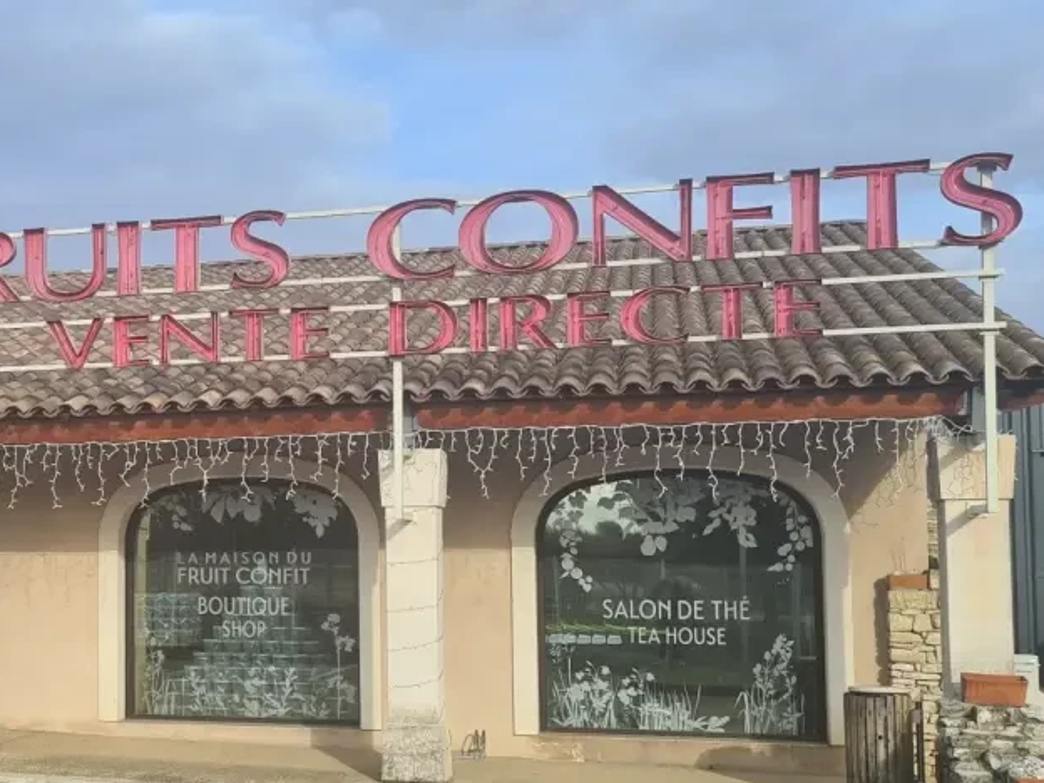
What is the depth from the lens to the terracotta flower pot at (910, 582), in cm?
1047.3
